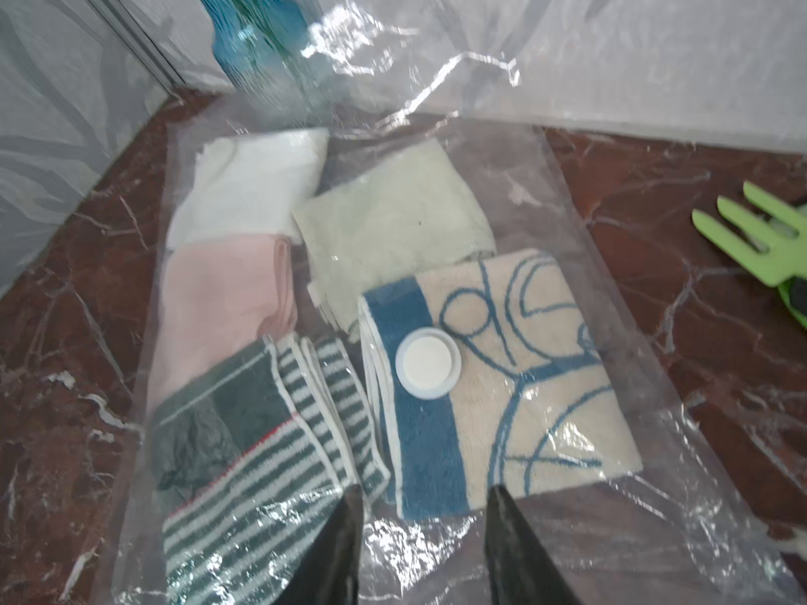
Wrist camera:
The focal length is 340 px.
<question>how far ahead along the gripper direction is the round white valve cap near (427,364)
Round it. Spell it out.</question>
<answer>eighteen centimetres</answer>
